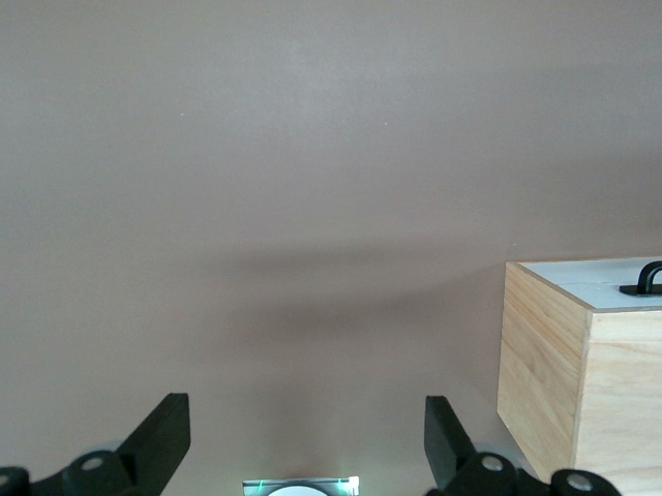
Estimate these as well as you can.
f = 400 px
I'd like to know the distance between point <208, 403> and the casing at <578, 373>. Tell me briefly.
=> Looks like 52.4 centimetres.
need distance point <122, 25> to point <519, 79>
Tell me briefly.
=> approx 51.9 centimetres
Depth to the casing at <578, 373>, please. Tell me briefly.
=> 42.2 centimetres from the camera.
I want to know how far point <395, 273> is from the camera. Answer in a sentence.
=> It's 59.2 centimetres away.
